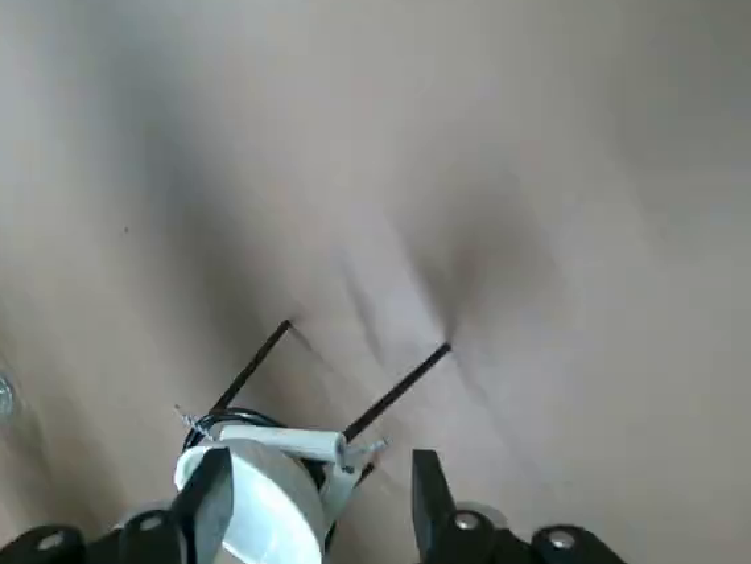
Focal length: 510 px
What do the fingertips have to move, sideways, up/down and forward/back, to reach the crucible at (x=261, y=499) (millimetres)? Left by 23 mm; down by 21 mm; forward by 20 mm.
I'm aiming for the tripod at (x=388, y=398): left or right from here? Right.
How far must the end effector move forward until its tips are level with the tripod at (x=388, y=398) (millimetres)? 122 mm.
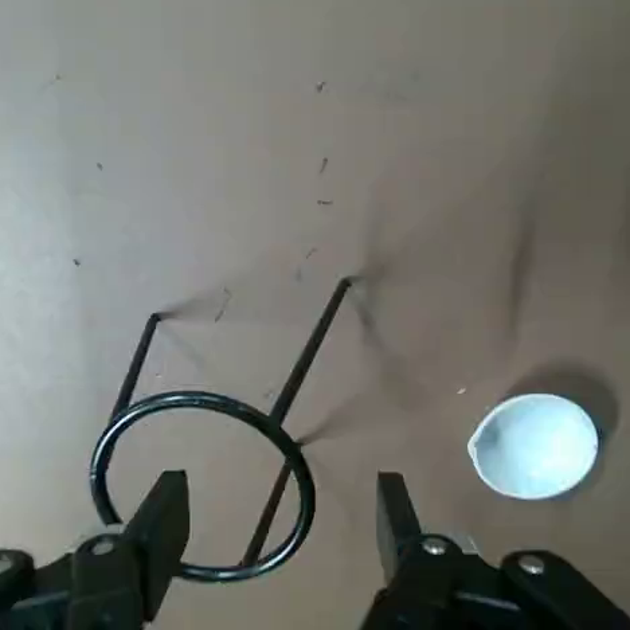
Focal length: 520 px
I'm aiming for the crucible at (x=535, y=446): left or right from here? Right.
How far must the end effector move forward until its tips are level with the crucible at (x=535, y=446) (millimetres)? 136 mm.
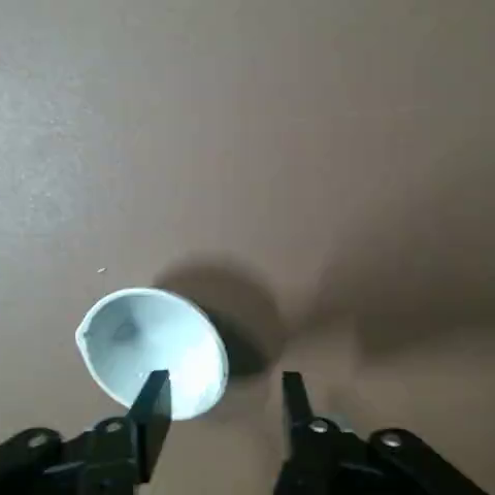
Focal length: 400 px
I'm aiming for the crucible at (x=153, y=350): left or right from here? Left.
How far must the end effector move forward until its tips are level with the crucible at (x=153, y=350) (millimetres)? 30 mm.
